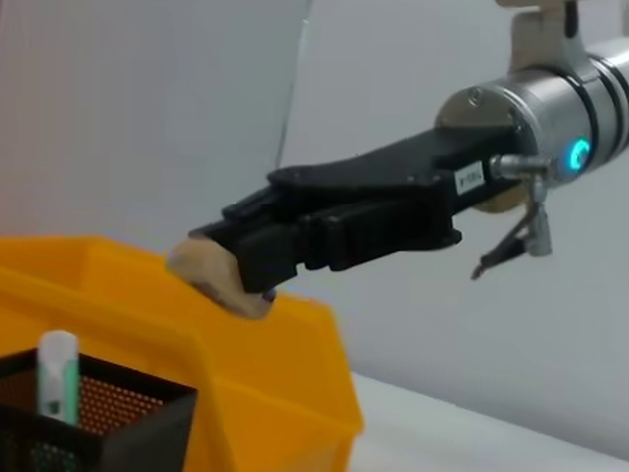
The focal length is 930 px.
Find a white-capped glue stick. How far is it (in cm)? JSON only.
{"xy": [58, 366], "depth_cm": 37.0}
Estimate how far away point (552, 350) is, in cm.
85.1
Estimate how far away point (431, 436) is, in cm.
74.3
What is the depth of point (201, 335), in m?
0.563
